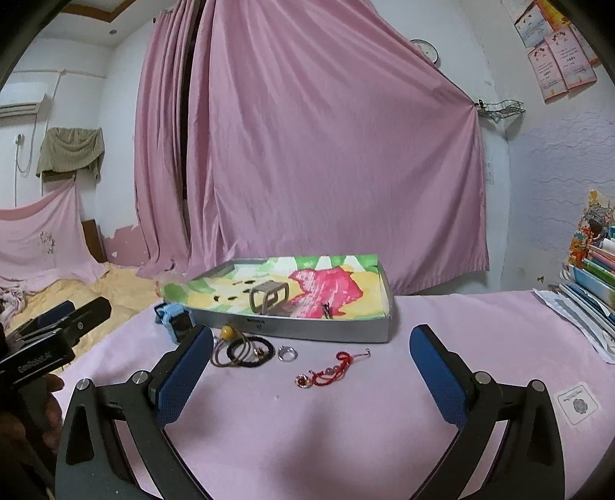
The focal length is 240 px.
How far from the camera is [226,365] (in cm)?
23.4

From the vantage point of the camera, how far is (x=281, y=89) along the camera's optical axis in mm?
996

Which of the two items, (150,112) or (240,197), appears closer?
(240,197)

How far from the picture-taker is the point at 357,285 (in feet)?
1.40

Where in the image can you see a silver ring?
[287,353]

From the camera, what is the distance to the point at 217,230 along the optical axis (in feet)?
3.51

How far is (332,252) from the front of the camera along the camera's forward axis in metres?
1.11

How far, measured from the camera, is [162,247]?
5.211 feet

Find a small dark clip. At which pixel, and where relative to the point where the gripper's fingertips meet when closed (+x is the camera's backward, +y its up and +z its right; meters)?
(327, 309), offset (-0.204, -0.036, 0.025)

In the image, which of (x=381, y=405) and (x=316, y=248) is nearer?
(x=381, y=405)

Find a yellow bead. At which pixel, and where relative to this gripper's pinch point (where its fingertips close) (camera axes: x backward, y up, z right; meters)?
[227, 332], offset (-0.142, -0.055, -0.102)

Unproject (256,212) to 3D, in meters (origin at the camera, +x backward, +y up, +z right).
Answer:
(-1.102, 0.222, -0.252)

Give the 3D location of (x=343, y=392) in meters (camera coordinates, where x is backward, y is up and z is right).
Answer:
(-0.198, -0.126, 0.032)

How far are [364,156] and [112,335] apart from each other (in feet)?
3.63

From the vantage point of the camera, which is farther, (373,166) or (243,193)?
(243,193)

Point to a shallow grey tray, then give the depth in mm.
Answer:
(307, 329), 271 mm

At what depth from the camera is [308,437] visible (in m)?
0.15

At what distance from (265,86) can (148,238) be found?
4.648 feet

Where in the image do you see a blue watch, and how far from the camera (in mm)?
(175, 319), 259 mm

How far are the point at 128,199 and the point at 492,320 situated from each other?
2287mm

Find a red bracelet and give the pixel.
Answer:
(330, 371)

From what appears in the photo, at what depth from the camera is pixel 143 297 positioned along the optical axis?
3.773ft

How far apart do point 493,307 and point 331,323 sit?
27.8cm
